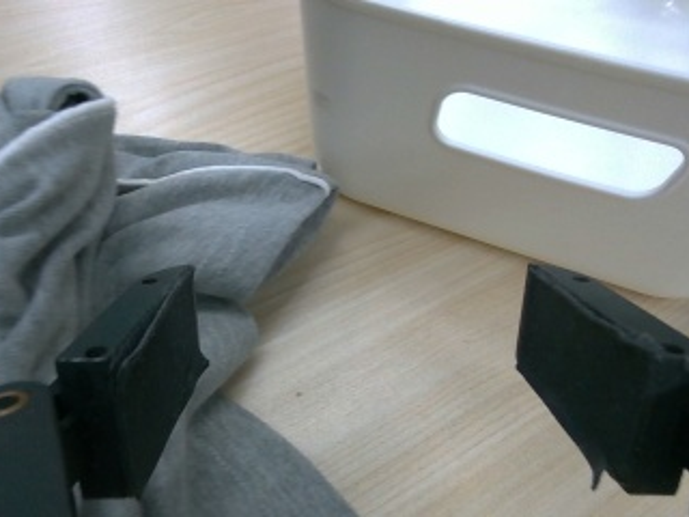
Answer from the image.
- What's the camera's distance to the white bin at pixel <554, 130>, in centimetres? Roughly is fine.
- 25 cm
- please estimate depth for the grey garment at pixel <29, 259>
Use centimetres. Roughly is fine.
- 10 cm
- Let me know the depth of the spot at pixel <541, 289>. Use centimetres. Roughly is fine.
- 9 cm
- What depth does the camera see the spot at pixel <429, 378> at, in centimetres? Roughly is fine.
- 17 cm
- From where the camera sits, does the spot at pixel <575, 91> lie nearer than the spot at pixel <489, 289>? Write 1 for yes and 0 for no.
- 1
- Give the depth of the spot at pixel <362, 192> relative to the camera. Use centimetres. Roughly is fine.
- 20 cm
- Let me know the depth of the spot at pixel <659, 414>. Use centimetres. Roughly is fine.
- 7 cm
- please estimate depth for the spot at pixel <453, 91>
Use centimetres. Roughly is fine.
- 15 cm
